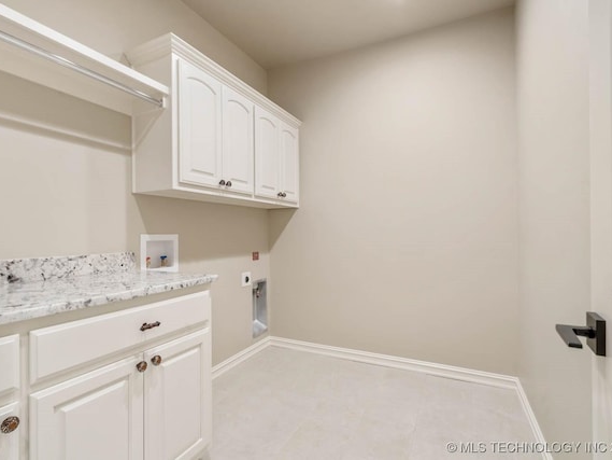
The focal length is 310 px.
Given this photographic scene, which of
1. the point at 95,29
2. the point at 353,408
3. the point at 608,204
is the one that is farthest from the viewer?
the point at 353,408

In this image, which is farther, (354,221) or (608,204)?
(354,221)

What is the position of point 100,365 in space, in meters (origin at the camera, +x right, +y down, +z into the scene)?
(-0.70, 0.46, 1.02)

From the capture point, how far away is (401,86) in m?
2.57

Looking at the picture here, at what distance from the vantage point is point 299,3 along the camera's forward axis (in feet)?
7.23

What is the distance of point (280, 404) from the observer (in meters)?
2.00

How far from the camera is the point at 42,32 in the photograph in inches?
45.0

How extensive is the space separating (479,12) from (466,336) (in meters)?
2.42

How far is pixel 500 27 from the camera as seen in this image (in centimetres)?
228

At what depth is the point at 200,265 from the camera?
2.24 meters

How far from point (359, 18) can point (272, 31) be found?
2.27ft

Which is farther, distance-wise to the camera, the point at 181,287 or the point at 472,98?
the point at 472,98

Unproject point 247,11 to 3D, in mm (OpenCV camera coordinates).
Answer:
(-430, -1603, 2256)

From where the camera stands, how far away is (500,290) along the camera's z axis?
2.29m

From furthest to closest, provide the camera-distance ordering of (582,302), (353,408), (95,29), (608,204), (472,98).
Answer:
(472,98)
(353,408)
(95,29)
(582,302)
(608,204)

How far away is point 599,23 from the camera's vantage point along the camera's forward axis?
596 millimetres

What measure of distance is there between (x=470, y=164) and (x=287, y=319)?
2069mm

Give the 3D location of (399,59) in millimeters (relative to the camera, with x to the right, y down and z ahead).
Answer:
(772, -1408, 2586)

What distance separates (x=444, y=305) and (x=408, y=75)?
1865 millimetres

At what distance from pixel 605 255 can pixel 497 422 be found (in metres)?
1.74

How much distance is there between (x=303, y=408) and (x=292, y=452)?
1.27 ft

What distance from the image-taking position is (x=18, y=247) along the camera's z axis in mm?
1298

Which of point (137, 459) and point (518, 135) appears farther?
point (518, 135)
